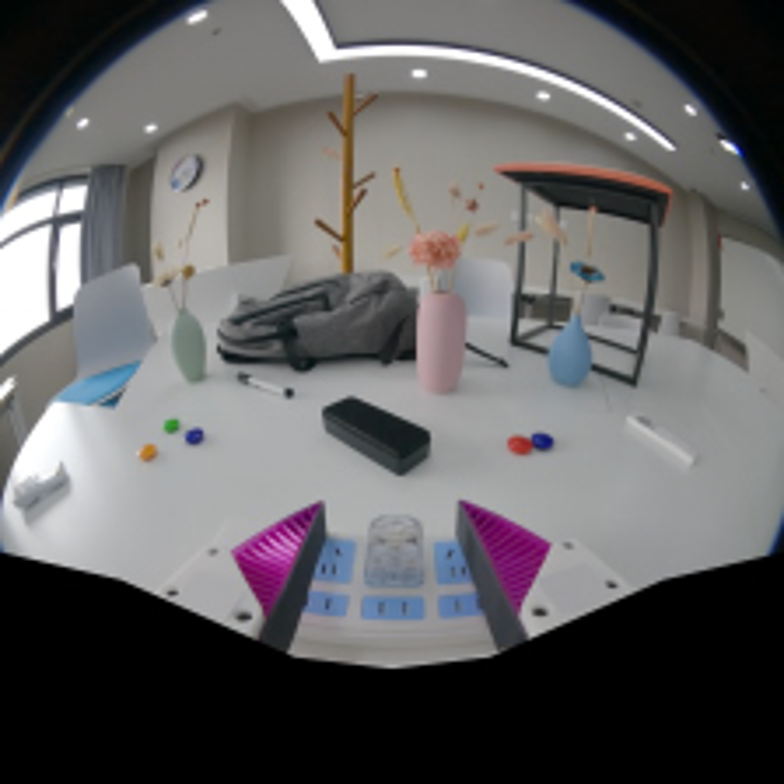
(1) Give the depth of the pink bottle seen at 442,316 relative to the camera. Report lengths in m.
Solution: 0.434 meters
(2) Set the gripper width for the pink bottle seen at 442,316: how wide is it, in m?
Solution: 0.070 meters
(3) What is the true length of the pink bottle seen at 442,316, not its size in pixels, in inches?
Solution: 5.7 inches
